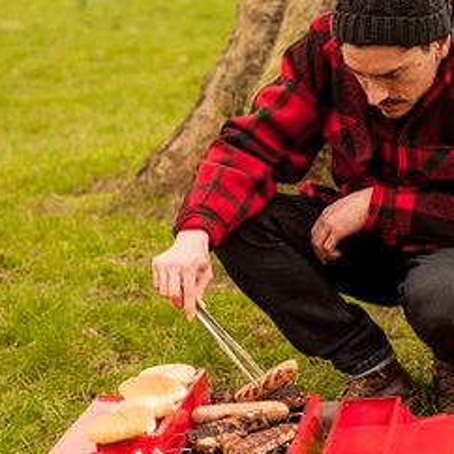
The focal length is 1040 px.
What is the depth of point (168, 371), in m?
2.980
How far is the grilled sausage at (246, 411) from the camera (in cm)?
275.0
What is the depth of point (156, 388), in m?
2.877
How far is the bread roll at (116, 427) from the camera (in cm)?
253.7
